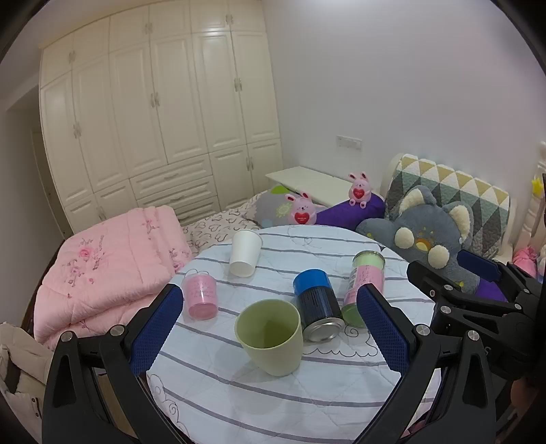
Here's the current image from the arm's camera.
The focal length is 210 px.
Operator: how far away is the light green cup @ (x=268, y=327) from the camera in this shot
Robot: 26.9 cm
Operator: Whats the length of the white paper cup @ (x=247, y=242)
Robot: 10.3 cm
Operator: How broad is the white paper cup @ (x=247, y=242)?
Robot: 5.8 cm
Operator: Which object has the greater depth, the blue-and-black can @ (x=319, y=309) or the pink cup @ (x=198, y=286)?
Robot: the pink cup
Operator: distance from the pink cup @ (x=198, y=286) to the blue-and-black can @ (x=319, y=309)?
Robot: 20.8 cm
